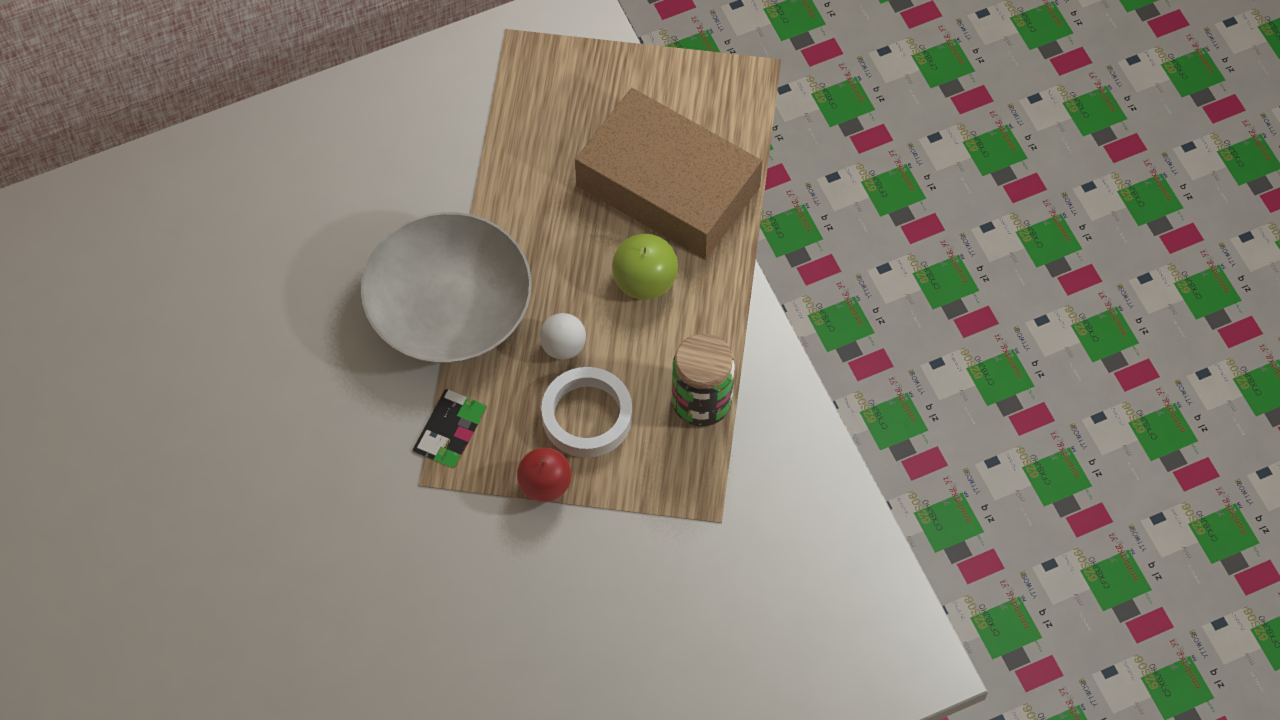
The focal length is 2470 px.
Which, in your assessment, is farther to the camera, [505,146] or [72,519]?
[505,146]

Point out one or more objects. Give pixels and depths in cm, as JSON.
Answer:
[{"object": "ball", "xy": [562, 336], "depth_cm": 279.6}, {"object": "bowl", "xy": [446, 287], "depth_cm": 287.7}]

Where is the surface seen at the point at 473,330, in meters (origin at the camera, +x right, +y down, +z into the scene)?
(-0.193, -0.034, 2.851)

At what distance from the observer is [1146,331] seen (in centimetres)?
363.7

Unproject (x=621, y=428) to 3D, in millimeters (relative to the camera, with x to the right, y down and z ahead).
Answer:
(-21, 77, 2773)

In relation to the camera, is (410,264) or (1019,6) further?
(1019,6)

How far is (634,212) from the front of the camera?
2.907m

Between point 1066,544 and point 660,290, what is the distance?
93.5 cm

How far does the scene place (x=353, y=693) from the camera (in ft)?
8.728

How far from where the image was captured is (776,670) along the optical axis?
2671 millimetres

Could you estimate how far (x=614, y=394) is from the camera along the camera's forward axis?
9.201 feet

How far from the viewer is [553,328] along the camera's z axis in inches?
110.22

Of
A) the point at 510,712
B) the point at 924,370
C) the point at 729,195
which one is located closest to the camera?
the point at 510,712

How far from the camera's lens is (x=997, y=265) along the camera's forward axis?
3687 millimetres

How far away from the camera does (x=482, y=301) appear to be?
286.9 cm

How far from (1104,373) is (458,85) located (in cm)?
113.7

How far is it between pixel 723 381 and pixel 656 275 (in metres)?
0.175

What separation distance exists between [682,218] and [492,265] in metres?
0.229
